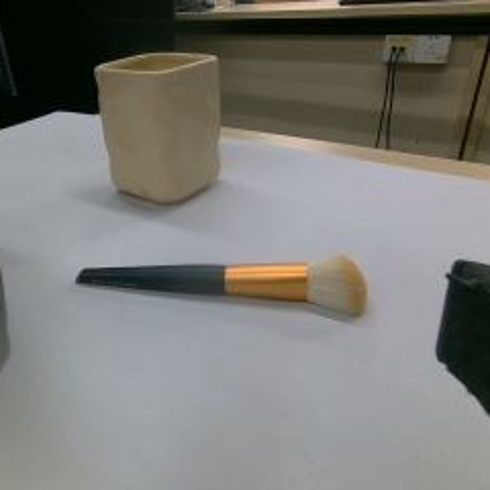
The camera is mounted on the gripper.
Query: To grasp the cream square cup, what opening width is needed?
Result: 9.5 cm
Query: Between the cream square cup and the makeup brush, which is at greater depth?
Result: the cream square cup
